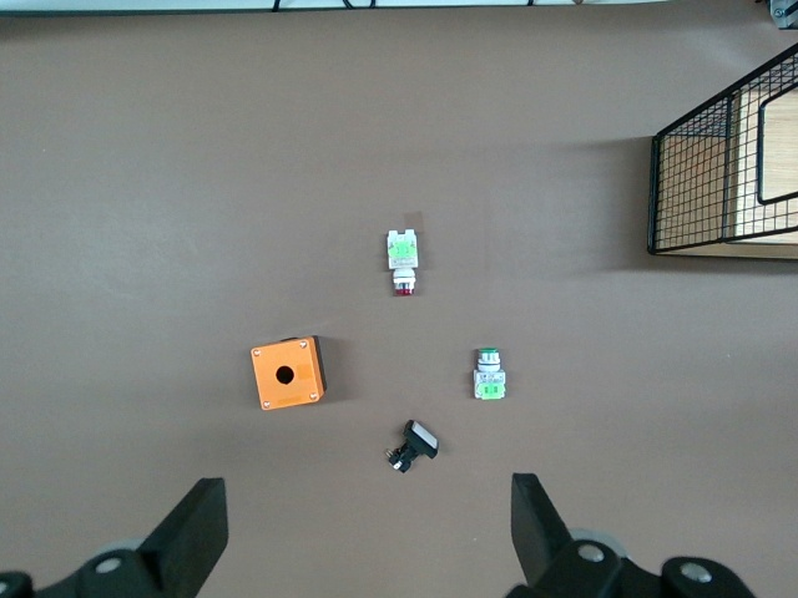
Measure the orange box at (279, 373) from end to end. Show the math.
Real size ≈ 7.9 cm
Edges: (256, 378), (321, 367)
Size in pixels = √((321 - 256)² + (378 - 367)²) = 66 px
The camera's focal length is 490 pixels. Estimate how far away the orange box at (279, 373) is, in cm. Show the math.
Depth = focal length × real size / size in pixels = 490 × 7.9 / 66 = 58.7 cm
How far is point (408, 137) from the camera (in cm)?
63.4
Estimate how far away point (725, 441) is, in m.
0.64
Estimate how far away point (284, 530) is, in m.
0.65
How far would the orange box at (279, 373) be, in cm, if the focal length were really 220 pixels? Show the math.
Depth = focal length × real size / size in pixels = 220 × 7.9 / 66 = 26.3 cm
